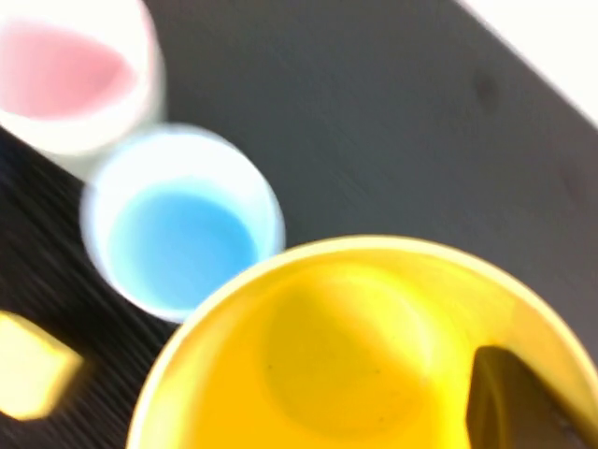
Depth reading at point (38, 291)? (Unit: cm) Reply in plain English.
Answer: Looking through the camera, point (38, 291) is about 30.7 cm away.
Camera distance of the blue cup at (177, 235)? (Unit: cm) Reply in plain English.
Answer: In this image, the depth of the blue cup at (177, 235) is roughly 32.0 cm.
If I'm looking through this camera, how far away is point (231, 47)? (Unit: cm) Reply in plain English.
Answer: From where the picture was taken, point (231, 47) is about 34.9 cm away.
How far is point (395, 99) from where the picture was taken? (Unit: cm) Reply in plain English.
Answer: The image puts point (395, 99) at a depth of 35.2 cm.
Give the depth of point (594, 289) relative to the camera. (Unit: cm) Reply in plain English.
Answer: From where the picture was taken, point (594, 289) is about 34.0 cm away.
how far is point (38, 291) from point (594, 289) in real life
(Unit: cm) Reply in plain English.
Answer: The direct distance between point (594, 289) and point (38, 291) works out to 31.9 cm.
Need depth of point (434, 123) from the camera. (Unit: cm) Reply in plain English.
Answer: In this image, the depth of point (434, 123) is roughly 35.1 cm.
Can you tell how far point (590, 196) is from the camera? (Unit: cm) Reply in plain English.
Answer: Judging by eye, point (590, 196) is 35.0 cm from the camera.
